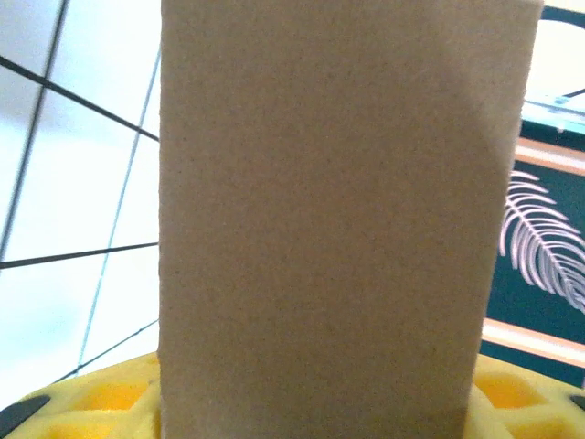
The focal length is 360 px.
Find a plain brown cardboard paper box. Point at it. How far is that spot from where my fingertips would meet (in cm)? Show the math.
Where the fingertips would meet: at (296, 353), depth ~ 9.4 cm
Plain brown cardboard paper box: at (340, 133), depth ~ 5.4 cm
Ahead = object depth - fingertip depth = 5.4 - 9.4 = -4.0 cm
Right of the fingertips ~ 0.6 cm
Down from the fingertips ~ -4.7 cm
Straight-line distance = sqrt(ahead**2 + right**2 + down**2) = sqrt((-4.0)**2 + 0.6**2 + (-4.7)**2) = 6.2 cm
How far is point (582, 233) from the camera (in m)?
0.674
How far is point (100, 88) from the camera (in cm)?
23.0
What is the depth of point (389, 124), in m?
0.054
